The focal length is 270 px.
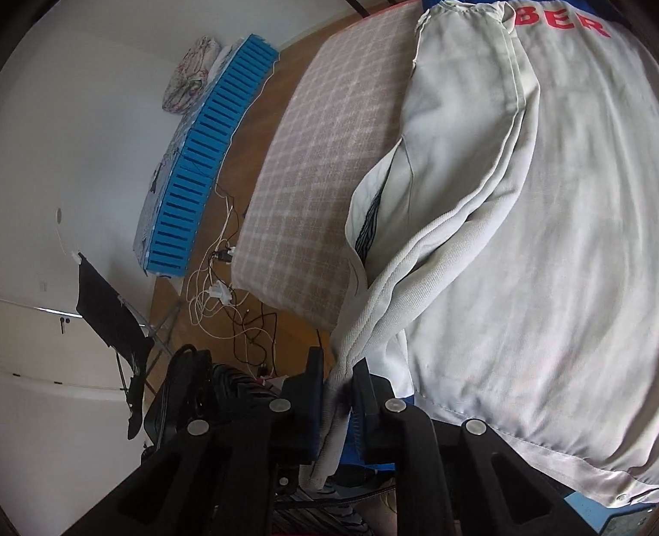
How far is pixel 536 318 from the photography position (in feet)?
0.417

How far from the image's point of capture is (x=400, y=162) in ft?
0.679

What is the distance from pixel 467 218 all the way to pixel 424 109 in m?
0.125

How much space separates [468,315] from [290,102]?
0.524 meters

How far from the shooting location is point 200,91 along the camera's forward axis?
1.531m

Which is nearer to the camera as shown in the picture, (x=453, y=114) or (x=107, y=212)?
(x=453, y=114)

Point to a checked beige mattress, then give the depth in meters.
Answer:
(321, 175), 0.334 meters

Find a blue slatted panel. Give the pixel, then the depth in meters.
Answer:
(209, 145), 1.404 meters

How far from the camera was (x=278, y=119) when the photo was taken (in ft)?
3.656

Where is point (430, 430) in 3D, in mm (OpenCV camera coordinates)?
(29, 46, 63)

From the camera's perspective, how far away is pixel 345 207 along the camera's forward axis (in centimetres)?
29.2

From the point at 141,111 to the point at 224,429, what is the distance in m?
2.671

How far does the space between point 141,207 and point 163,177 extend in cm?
72.0

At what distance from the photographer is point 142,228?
1.593m

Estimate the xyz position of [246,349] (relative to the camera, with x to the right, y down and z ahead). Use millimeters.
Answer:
(-305, 293, 905)

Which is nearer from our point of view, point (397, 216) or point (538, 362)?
point (538, 362)

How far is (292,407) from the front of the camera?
7.6 cm

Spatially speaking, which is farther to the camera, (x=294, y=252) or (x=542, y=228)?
(x=294, y=252)

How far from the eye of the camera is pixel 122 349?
991 mm

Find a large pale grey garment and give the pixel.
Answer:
(523, 244)
